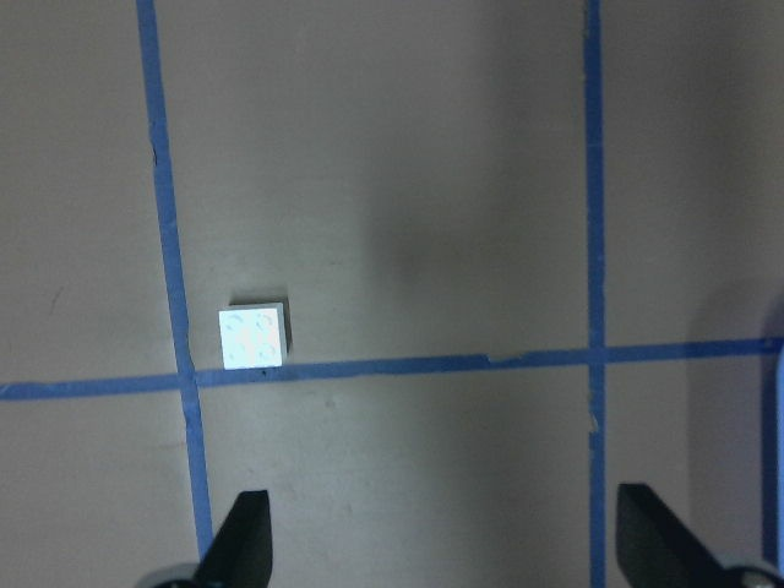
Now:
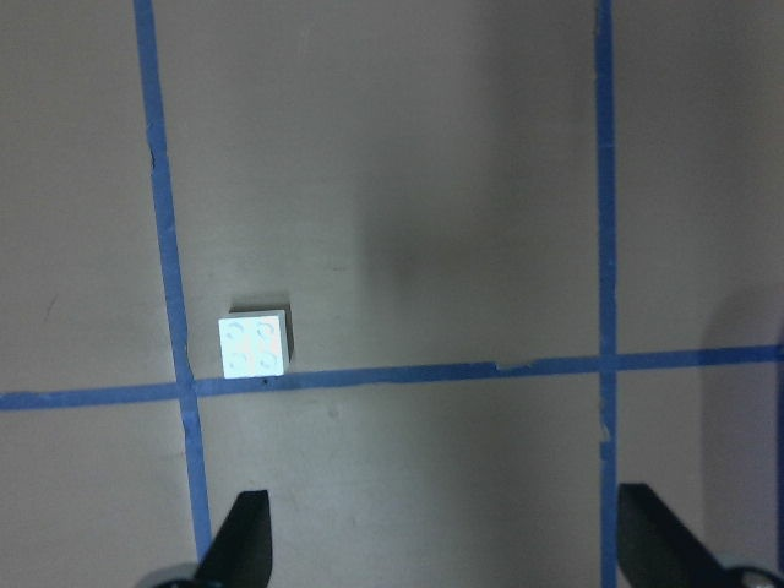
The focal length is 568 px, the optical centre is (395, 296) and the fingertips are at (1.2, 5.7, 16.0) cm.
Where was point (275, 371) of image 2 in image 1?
[273, 362]
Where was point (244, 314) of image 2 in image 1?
[243, 306]
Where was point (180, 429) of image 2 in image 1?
[181, 419]
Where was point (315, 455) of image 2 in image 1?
[312, 444]
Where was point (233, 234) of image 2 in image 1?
[233, 229]
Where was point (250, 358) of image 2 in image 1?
[249, 349]
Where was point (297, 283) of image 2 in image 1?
[295, 277]
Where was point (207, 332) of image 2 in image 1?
[208, 324]
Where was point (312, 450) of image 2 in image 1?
[310, 439]
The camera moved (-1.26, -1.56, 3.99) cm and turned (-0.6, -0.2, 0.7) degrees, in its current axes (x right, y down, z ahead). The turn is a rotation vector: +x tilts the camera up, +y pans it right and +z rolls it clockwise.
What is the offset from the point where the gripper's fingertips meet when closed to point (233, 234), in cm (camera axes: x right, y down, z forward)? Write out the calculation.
Same point in image 1: (233, 229)
Lens distortion: small
With the camera's turn undone = (233, 229) rotated by (0.6, 0.2, -0.7) degrees = (234, 225)
Parallax in y = 225 − 234 = -9 px, too small to triangulate
Estimated depth ≈ 31.2 cm
Right of the camera = (x − centre x) × depth ÷ focal length = (233 − 395) × 31.2 ÷ 568 = -8.9 cm
Down from the camera = (y − centre y) × depth ÷ focal length = (234 − 296) × 31.2 ÷ 568 = -3.4 cm
Offset = (right, down, depth) − fingertips = (-8.9, -3.4, 31.2) − (1.2, 5.7, 16.0) = (-10.1, -9.1, 15.2) cm
Between the fingers? no
